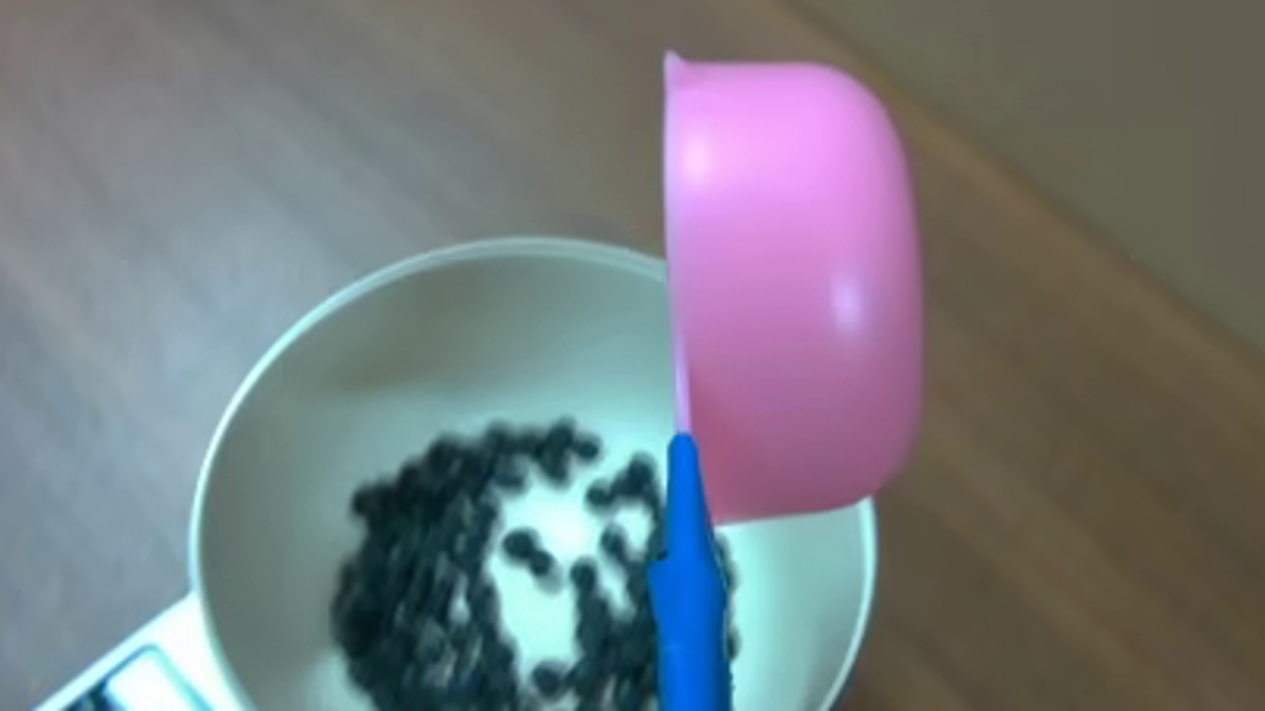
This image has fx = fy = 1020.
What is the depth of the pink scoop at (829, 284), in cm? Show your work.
Actual size ≈ 3.2 cm
Edges: (672, 291), (920, 280)
Apparent size = sqrt((920 - 672)^2 + (291 - 280)^2) = 248 px
Distance from the camera = focal length * actual size / apparent size = 1020 * 3.2 / 248 = 13.2 cm
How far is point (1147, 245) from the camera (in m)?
0.47
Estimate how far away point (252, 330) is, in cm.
38.0
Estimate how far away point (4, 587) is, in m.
0.32
